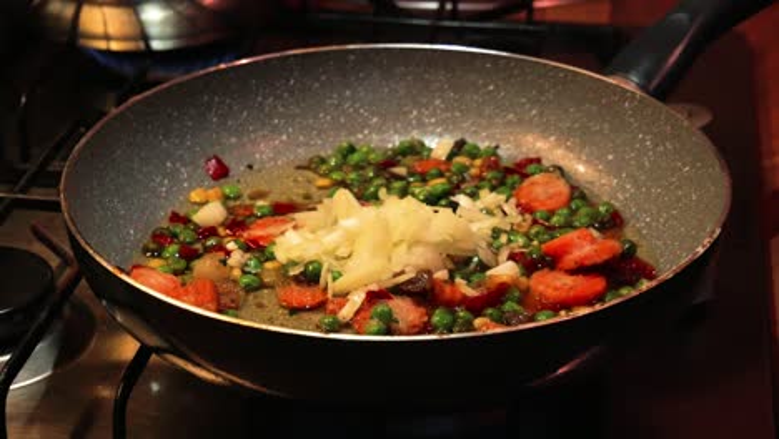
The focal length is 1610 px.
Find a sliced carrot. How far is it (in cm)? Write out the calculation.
Location: (563, 290)
Edges: (530, 291), (606, 285)
Size in the image = sqrt((606 - 530)^2 + (291 - 285)^2) = 76 px
Real size ≈ 3.5 cm
Distance = focal length * real size / size in the image = 1610 * 3.5 / 76 = 74.1 cm
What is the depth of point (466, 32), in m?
0.951
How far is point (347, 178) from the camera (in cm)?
82.7
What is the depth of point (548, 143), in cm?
84.7
